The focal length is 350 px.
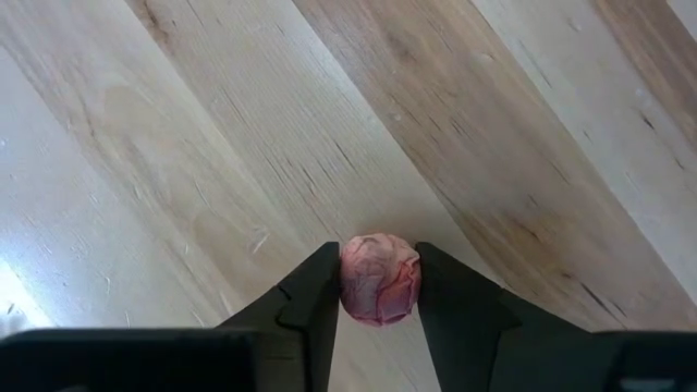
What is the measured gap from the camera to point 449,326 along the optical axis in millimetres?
79

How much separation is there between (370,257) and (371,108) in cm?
4.6

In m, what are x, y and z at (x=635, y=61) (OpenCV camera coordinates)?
(0.084, -0.041, 0.103)

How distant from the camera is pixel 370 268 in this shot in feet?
0.299

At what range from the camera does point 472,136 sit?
0.107 meters

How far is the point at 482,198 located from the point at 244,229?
7.6 centimetres

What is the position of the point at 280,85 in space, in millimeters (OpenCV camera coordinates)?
(-22, -36, 110)

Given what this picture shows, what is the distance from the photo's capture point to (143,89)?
0.114 metres

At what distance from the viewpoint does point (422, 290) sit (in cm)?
9.6

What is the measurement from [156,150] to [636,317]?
0.524 ft

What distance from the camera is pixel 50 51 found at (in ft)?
0.378

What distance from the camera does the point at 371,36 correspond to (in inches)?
4.23

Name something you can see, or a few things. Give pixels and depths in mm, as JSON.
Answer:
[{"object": "small pink ball", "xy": [379, 279], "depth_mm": 91}]

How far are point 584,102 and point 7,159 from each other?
0.615 feet

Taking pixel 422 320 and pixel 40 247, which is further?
pixel 40 247

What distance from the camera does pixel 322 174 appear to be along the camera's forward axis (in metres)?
0.111
